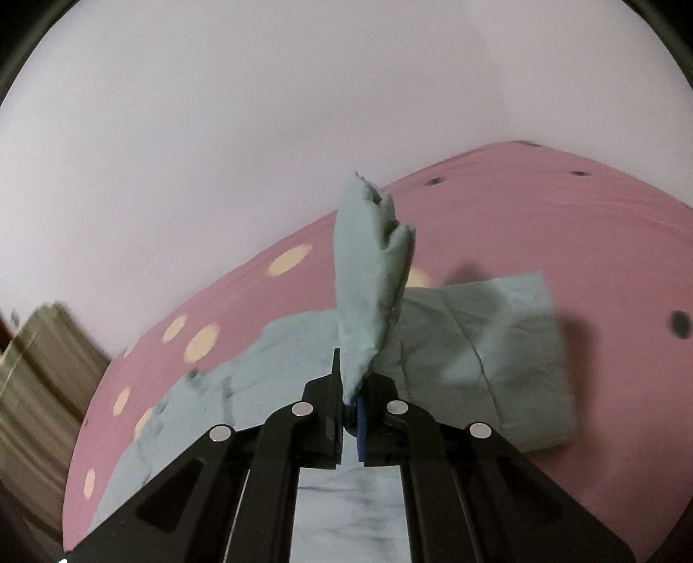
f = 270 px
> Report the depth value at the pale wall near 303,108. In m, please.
0.522 meters
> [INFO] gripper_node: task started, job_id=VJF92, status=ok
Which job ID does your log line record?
The job ID recorded is VJF92.
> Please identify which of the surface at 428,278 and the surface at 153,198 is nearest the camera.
the surface at 428,278
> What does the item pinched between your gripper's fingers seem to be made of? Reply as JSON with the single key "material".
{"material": "fabric"}
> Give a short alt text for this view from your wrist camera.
Gripper pinching a garment on a bed
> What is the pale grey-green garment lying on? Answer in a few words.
A pink spotted bedsheet
